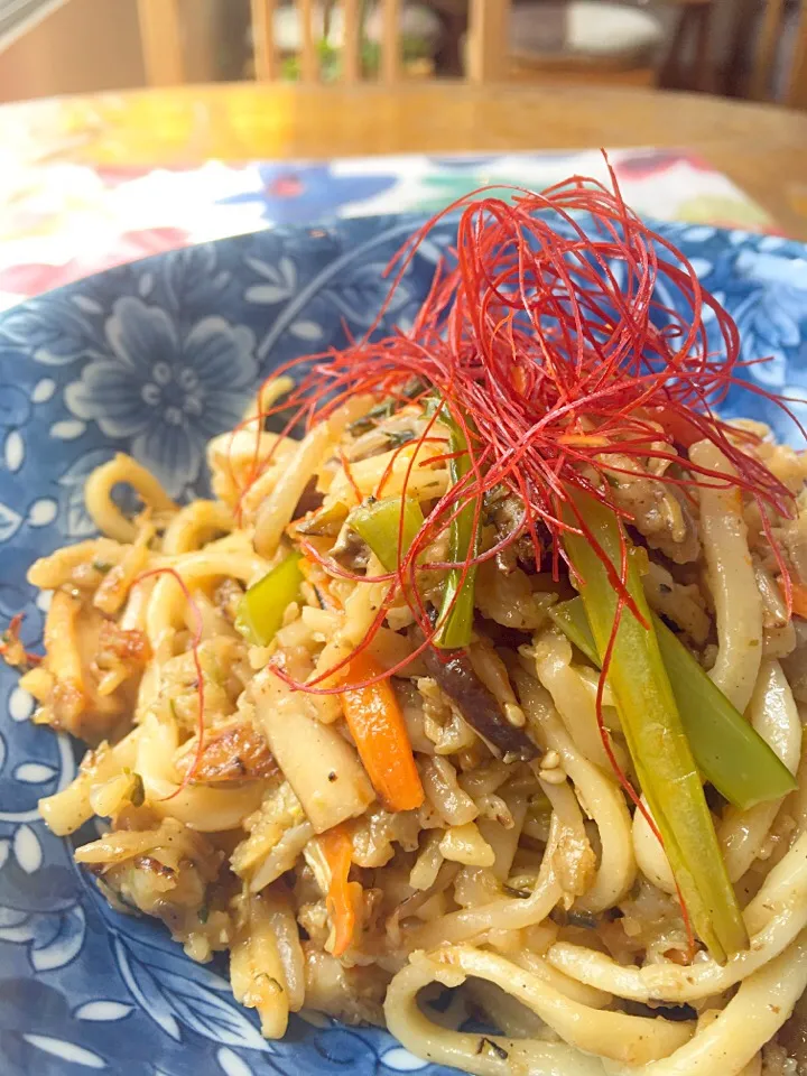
From this vantage point, how far off is the red chili thread garnish near [197, 669]? No need to be exact. -> Around 22cm
Can you estimate how far the shredded carrot near [381, 735] is from the green onion piece near [655, 732]? No need to be exact. -> Around 4cm
what depth is the shredded carrot near [381, 735] at
No need to be exact. -> Around 19cm
Verify: the surface at [576, 658] has smaller depth from the camera than the surface at [274, 280]. Return a boolean. -> True
What's the length of the vector from the surface at [576, 658] to the red chili thread garnish near [197, 669]? No need to be exact. -> Around 6cm
Which is nearer to the camera, would you say: the surface at [377, 269] or the green onion piece near [655, 732]? -> The green onion piece near [655, 732]
